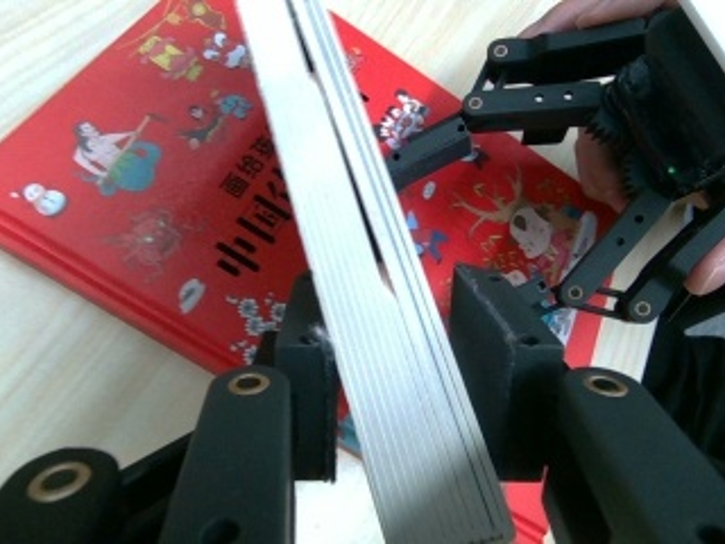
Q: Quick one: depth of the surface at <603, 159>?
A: 21.2 cm
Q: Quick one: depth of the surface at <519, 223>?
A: 23.7 cm
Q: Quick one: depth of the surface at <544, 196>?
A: 24.9 cm
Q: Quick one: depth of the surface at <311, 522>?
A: 17.1 cm
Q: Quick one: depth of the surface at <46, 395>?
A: 15.7 cm
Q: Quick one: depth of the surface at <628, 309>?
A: 17.3 cm
